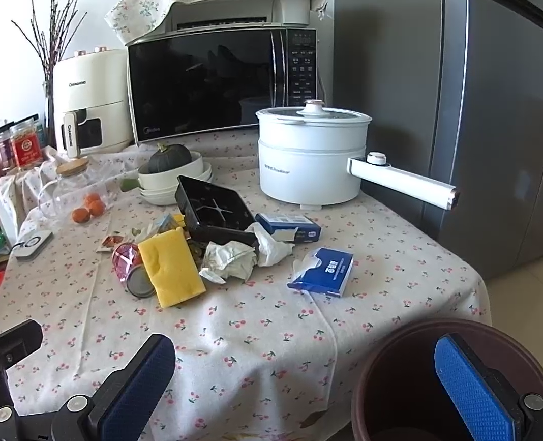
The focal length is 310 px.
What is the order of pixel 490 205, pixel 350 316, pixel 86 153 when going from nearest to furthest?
pixel 350 316 → pixel 490 205 → pixel 86 153

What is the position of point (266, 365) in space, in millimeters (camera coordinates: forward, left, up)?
(289, 7, -144)

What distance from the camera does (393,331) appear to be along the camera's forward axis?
1.124ft

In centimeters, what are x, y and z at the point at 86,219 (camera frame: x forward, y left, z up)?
(61.3, 41.5, 1.1)

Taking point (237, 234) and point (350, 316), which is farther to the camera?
point (237, 234)

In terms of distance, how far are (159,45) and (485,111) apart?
716 millimetres

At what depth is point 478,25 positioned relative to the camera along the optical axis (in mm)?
414

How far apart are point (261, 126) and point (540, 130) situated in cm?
71.1

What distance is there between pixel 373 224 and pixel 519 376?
0.364 meters

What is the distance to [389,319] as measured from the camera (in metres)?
0.331

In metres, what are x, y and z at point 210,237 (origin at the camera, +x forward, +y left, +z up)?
(0.401, 0.079, -0.021)

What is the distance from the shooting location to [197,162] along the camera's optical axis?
660 millimetres

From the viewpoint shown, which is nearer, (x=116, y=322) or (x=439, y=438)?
(x=116, y=322)

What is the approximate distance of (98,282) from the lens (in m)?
0.433

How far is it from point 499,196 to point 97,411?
83.0cm

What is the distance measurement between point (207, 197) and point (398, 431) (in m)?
0.518

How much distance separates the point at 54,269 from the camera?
46.2 centimetres

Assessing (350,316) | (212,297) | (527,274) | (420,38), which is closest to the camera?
(350,316)

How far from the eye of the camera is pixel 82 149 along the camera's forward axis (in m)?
0.723

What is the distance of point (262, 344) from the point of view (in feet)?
1.009

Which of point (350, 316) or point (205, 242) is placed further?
point (205, 242)

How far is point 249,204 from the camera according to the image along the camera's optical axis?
643 millimetres

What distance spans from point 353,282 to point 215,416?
242 mm
